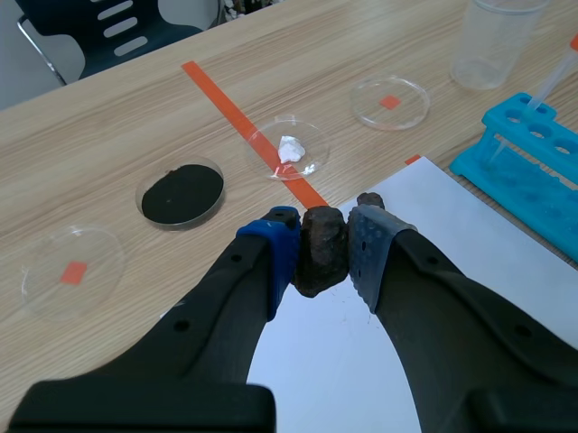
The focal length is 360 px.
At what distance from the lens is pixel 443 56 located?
46.0 centimetres

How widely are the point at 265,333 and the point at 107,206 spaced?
0.679 ft

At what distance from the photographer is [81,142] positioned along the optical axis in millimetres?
404

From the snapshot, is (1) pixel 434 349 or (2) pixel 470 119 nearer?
(1) pixel 434 349

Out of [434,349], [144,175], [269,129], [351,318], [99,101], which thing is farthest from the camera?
[99,101]

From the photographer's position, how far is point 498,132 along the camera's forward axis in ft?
0.942

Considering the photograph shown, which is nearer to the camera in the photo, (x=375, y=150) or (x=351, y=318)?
(x=351, y=318)

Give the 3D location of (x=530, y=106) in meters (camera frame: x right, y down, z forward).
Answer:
(0.196, -0.096, 0.290)

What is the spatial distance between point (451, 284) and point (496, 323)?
1.5 cm

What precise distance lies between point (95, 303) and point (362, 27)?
19.35 inches

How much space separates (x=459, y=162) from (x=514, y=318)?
0.289 m

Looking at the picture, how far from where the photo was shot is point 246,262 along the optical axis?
0.328 ft

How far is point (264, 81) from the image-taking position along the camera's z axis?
451 mm

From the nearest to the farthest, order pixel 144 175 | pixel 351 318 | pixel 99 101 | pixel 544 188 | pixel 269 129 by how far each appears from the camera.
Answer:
pixel 351 318, pixel 544 188, pixel 144 175, pixel 269 129, pixel 99 101

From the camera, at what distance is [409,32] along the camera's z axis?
497 millimetres

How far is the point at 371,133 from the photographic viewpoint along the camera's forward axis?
1.266ft

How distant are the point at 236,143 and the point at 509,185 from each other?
27.2cm

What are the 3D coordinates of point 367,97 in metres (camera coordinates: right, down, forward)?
(0.089, -0.149, 0.420)

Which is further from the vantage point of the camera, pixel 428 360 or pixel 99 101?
pixel 99 101

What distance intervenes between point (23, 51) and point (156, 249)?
131.0cm

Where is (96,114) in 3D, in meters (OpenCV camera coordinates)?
(-0.241, -0.134, 0.433)

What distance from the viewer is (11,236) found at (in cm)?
33.5

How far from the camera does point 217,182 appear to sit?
35.3cm
